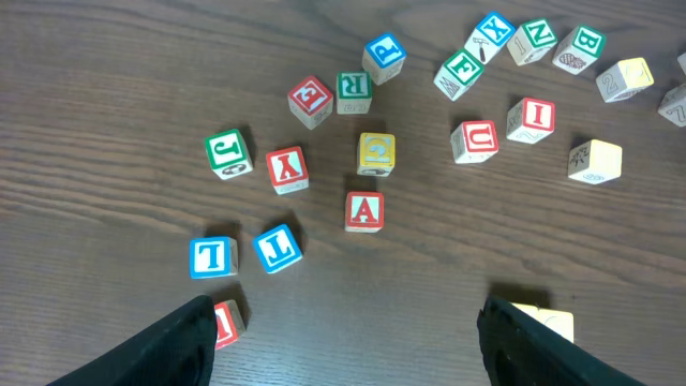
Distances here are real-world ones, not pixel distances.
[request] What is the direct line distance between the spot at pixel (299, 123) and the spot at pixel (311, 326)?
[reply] 18.4 cm.
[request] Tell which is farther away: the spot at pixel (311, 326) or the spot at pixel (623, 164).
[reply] The spot at pixel (623, 164).
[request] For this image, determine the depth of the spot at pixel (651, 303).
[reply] 31.7 cm.
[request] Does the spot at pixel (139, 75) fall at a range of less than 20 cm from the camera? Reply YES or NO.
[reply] NO.
